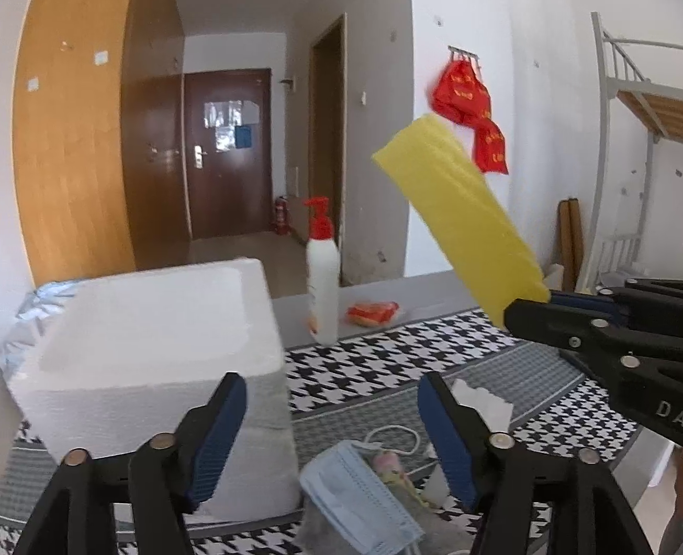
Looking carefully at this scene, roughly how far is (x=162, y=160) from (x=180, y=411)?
7.706ft

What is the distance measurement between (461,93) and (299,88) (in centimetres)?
214.8

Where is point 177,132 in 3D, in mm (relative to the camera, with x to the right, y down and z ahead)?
(-1674, -1519, 2775)

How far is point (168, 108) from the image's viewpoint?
6.982 ft

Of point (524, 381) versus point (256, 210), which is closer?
point (524, 381)

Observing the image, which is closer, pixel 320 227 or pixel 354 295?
pixel 320 227

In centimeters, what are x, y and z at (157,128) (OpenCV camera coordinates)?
(-121.0, -100.7, 172.6)

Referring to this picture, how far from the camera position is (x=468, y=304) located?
566mm

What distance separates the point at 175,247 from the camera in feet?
7.772

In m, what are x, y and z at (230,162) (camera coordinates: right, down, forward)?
(-1.283, -1.346, 3.431)

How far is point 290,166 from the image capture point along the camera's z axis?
11.293 ft

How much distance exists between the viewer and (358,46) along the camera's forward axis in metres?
1.623

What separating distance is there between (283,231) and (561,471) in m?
3.812

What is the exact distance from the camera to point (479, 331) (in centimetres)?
47.8

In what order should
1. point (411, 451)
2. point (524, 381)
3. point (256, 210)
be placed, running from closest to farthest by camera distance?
point (411, 451) → point (524, 381) → point (256, 210)

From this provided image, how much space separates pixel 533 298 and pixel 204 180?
383.1 cm

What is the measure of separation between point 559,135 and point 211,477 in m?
2.477

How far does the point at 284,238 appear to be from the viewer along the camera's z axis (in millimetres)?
3587

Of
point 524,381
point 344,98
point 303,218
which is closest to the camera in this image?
point 524,381

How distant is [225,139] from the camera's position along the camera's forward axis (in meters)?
3.306

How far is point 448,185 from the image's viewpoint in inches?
4.68

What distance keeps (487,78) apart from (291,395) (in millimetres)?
1782

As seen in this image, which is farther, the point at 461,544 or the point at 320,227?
the point at 320,227
